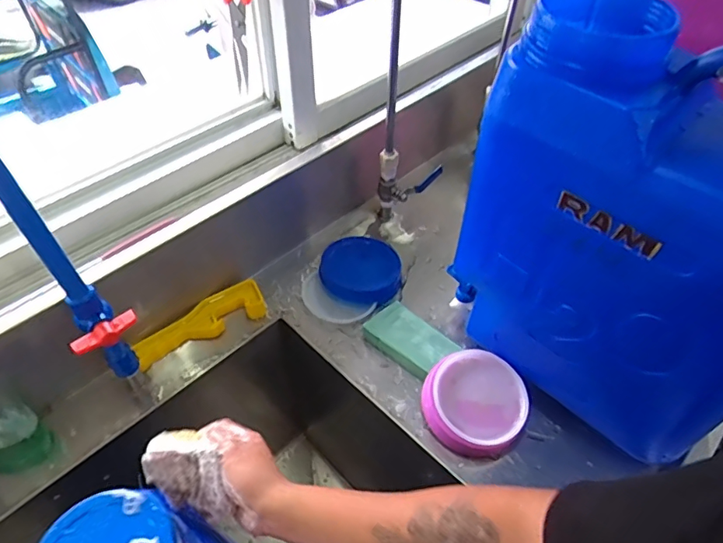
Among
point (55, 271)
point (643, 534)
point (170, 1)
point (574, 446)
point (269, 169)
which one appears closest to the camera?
point (643, 534)

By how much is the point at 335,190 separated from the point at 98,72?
1.280 meters

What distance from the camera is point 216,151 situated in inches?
29.88

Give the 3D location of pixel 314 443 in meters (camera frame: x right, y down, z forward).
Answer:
(-0.091, 0.330, 0.973)

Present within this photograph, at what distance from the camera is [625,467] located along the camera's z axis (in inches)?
22.67

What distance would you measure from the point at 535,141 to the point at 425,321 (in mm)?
334

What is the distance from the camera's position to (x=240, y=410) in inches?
42.18

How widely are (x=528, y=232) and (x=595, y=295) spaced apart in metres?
0.083

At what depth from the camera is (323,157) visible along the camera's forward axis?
0.788 meters

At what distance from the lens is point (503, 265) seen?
0.534 m

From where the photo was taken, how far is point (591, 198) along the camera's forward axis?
1.376 ft

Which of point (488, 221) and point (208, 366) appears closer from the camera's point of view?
point (488, 221)

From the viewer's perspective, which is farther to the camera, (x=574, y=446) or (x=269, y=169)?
(x=269, y=169)

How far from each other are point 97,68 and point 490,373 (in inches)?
65.03

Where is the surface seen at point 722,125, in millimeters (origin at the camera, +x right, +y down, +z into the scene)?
(297, -120, 415)

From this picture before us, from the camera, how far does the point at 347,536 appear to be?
0.430m

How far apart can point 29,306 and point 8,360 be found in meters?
0.061

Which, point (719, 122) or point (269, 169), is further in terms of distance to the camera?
point (269, 169)

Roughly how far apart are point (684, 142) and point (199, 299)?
0.596 metres

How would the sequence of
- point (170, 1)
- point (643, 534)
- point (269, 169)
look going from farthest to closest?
1. point (170, 1)
2. point (269, 169)
3. point (643, 534)

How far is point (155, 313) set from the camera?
0.664m

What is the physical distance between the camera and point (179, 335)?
0.674m

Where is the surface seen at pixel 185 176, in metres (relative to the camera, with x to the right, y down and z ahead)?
(-0.262, -0.140, 0.750)
